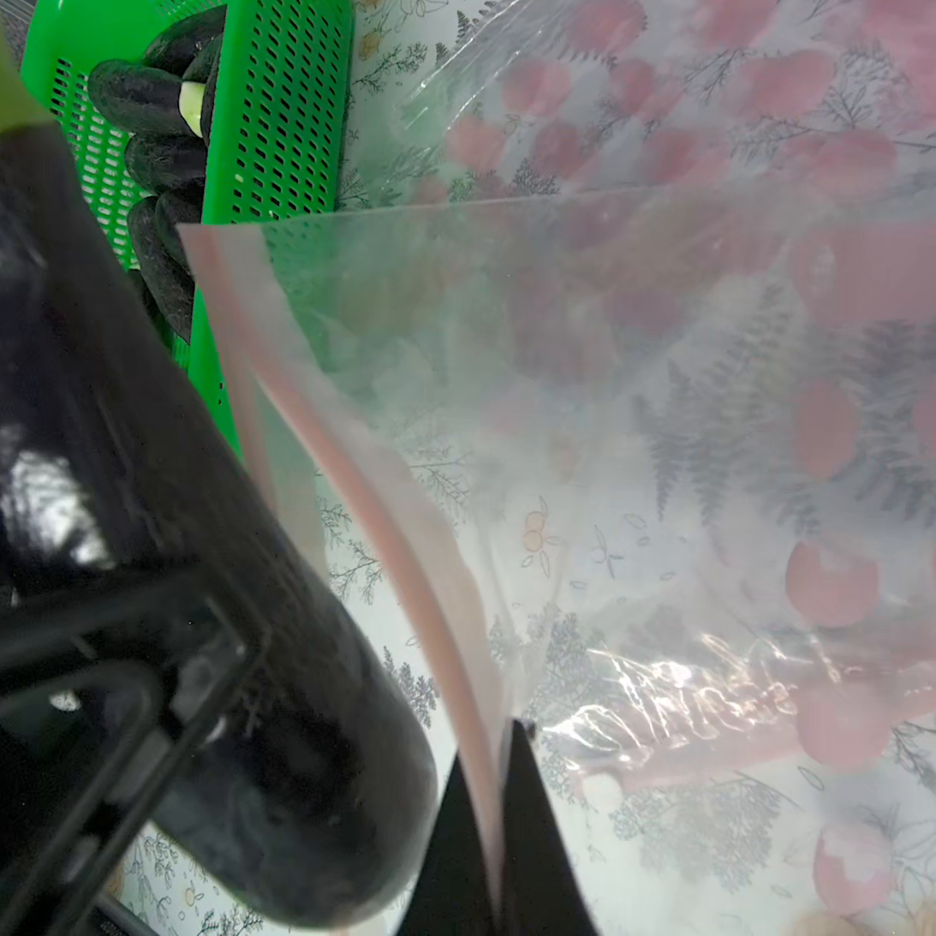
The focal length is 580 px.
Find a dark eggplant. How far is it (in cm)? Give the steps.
Position in the image: (150, 103)
Opposite edges: (141, 133), (155, 68)
Span in the image = √((155 - 141)² + (133 - 68)²) = 66 px
Real span ≈ 4.2 cm
Distance = focal length · real span / span in the image = 580 · 4.2 / 66 = 36.9 cm
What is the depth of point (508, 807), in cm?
7.5
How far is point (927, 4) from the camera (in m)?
0.205
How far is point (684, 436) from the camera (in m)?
0.230
